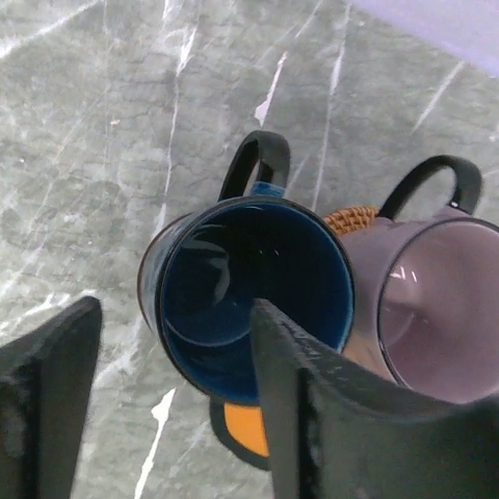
Estimate the straight-line distance from the gripper tips to the mauve cup @ (446, 317). Report lengths in metres.
~0.192 m.
Tool tip moves 0.2 m along its heading. Still short of the navy blue cup @ (247, 250) afterwards? Return a boolean.
False
Give the lateral move that would center the gripper on the navy blue cup @ (247, 250). Report lengths in metres.
Right: 0.038 m.
